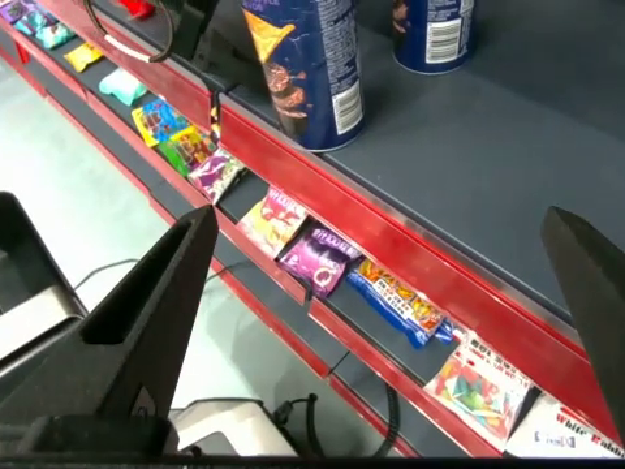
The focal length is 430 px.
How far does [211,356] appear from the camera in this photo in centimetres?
124.8

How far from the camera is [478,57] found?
34.2 cm

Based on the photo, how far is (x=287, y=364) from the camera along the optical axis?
1167 mm

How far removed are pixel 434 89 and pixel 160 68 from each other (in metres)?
0.263

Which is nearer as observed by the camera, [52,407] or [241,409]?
[52,407]

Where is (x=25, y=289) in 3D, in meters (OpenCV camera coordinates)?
(-0.332, 0.064, 0.522)

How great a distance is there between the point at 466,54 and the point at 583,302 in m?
0.290

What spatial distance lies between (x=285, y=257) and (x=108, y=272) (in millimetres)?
933

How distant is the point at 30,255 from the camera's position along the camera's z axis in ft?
1.783

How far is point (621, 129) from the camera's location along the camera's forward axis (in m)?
0.280

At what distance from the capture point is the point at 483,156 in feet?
0.942

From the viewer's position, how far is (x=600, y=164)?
26.8 centimetres

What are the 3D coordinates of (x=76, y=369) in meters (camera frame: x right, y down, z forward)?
(-0.040, 0.023, 0.075)

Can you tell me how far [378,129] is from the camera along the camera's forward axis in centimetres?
31.7

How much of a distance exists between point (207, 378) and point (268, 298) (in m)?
0.294

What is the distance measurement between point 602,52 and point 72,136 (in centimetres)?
190.2

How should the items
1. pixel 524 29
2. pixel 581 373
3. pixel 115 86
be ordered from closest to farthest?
pixel 581 373, pixel 524 29, pixel 115 86

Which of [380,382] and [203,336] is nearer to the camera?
[380,382]

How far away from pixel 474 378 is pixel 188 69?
515 mm

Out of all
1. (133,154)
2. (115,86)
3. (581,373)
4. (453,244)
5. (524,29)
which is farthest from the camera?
(133,154)

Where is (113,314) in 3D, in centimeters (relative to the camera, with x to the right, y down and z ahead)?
(-3.9, 1.6, 8.7)

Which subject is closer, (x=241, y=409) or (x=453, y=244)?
(x=453, y=244)

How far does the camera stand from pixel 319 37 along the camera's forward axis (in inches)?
9.26
